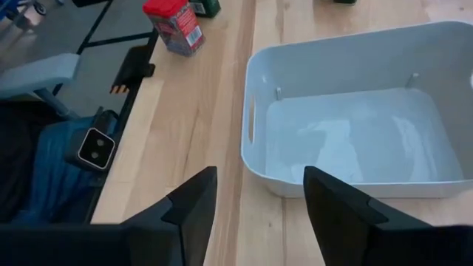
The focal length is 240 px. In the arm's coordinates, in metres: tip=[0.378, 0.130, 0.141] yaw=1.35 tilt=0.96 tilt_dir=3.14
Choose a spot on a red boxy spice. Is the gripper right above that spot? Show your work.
Red boxy spice: pixel (170, 13)
Where the gripper would land: (295, 232)
Offset right in the picture ≈ -0.125 m
Offset up in the picture ≈ 0.273 m
Picture right, in the arm's axes = (cos(yaw), sin(yaw)) = (cos(1.35), sin(1.35)) = (0.219, 0.976)
Picture up, in the arm's axes = (-sin(yaw), cos(yaw)) = (-0.976, 0.219)
Move = offset right × picture right + offset up × picture up = -0.125 × (0.219, 0.976) + 0.273 × (-0.976, 0.219) = (-0.294, -0.062) m
Target = tip + move = (0.378, 0.130) + (-0.294, -0.062) = (0.084, 0.068) m
Distance to move = √((-0.294)² + (-0.062)²) = 0.300 m
Lined up (within 0.02 m)? 0.300 ≥ 0.02, so no
